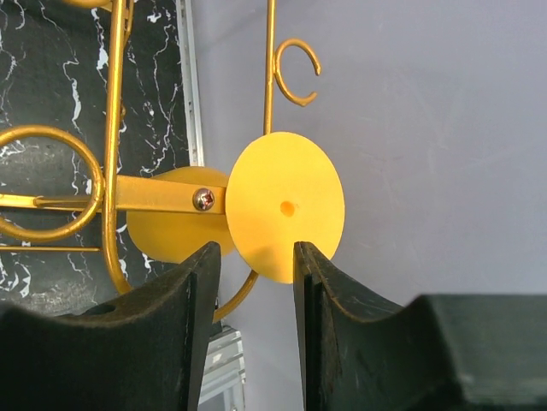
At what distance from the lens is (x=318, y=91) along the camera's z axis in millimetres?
371

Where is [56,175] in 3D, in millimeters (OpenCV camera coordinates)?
(-252, -38, 386)

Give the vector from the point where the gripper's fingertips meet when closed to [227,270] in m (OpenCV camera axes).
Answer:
(-0.068, 0.084, 0.403)

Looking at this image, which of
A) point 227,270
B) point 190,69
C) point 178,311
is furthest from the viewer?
point 227,270

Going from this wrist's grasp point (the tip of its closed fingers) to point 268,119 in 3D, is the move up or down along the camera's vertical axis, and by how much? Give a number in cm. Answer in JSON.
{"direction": "up", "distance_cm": 6.2}

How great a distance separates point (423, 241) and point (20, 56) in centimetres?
45.8

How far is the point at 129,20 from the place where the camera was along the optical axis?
393 millimetres

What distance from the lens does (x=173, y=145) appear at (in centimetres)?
48.7

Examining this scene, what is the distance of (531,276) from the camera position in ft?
0.793

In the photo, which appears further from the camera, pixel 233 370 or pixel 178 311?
pixel 233 370

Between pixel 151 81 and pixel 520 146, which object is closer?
pixel 520 146

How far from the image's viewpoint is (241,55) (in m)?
0.464

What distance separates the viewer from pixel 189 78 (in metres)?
0.503

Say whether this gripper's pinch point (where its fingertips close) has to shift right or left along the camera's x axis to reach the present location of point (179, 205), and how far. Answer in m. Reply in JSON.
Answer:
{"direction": "left", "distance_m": 0.029}

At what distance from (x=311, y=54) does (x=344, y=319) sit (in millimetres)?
163

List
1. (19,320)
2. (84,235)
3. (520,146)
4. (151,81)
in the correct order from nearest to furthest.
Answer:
(19,320), (520,146), (84,235), (151,81)

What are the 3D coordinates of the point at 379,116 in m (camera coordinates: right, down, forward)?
(0.101, -0.087, 0.319)

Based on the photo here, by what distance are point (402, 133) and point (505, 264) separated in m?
0.136

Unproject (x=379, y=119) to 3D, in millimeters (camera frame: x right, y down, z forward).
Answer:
(101, -85, 319)

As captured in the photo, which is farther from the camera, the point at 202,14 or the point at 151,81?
the point at 202,14

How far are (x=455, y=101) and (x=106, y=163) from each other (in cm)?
26.6

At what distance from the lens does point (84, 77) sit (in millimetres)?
404

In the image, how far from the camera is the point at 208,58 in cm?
52.1

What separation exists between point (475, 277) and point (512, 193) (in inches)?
2.88

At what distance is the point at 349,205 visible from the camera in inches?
14.01

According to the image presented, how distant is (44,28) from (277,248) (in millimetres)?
404

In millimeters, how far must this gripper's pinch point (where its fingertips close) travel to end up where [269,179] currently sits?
34
